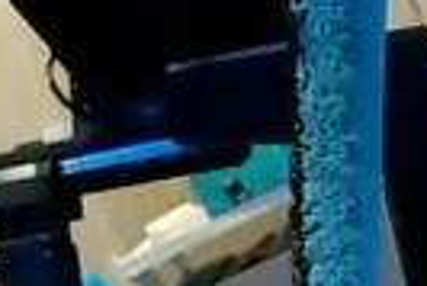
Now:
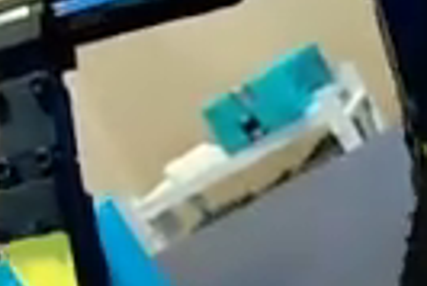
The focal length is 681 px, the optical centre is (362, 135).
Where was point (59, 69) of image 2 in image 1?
[65, 223]
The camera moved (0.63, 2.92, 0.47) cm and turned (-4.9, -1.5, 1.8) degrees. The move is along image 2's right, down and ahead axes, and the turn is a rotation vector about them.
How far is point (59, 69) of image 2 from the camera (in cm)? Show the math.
Same point in image 1: (65, 223)
Lens distortion: too large to triangulate
Depth by eye ≈ 16.9 cm
